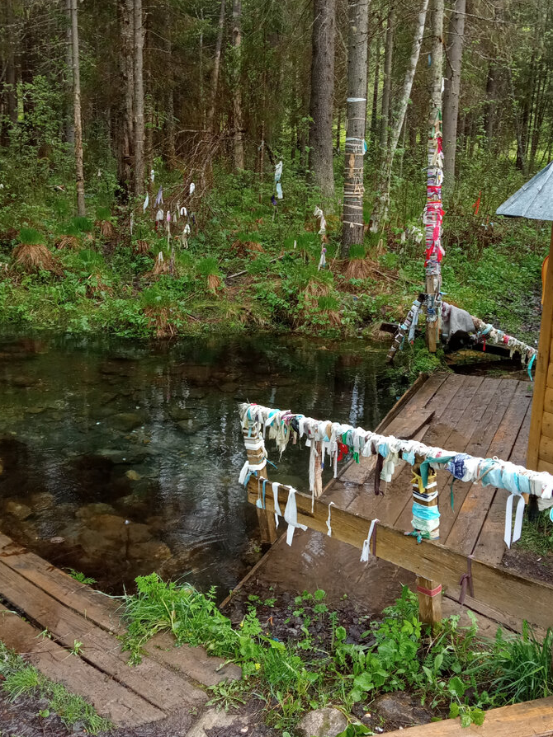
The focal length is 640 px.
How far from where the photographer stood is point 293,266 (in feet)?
41.2

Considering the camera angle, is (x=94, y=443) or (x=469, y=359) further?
(x=469, y=359)

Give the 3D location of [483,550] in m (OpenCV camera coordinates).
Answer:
(1.49, 1.31, 4.60)

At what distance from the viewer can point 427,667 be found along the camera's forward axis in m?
3.37

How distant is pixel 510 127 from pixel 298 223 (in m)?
23.0

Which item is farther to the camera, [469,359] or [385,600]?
[469,359]

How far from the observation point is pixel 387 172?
12587mm

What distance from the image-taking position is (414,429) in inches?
266

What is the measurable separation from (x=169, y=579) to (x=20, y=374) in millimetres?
5502

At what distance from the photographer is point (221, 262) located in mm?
13269

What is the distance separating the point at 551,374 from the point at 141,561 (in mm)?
3614

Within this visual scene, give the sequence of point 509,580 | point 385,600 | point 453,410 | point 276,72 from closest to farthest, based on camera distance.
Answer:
point 509,580
point 385,600
point 453,410
point 276,72

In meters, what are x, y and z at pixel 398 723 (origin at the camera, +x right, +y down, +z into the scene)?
(0.57, 1.65, 3.01)

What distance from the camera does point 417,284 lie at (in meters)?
12.1

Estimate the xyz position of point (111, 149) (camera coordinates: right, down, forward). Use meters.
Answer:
(-5.93, -7.92, 23.09)

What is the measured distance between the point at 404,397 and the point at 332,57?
34.1 ft

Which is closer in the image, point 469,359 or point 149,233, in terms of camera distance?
point 469,359

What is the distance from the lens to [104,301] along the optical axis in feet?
39.4

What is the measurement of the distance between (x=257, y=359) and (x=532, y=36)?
20.9 metres

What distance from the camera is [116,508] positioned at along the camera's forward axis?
6.21 m

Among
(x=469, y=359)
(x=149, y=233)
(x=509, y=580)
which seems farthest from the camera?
(x=149, y=233)

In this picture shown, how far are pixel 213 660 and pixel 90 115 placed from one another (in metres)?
23.2

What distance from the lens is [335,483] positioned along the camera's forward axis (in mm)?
5688
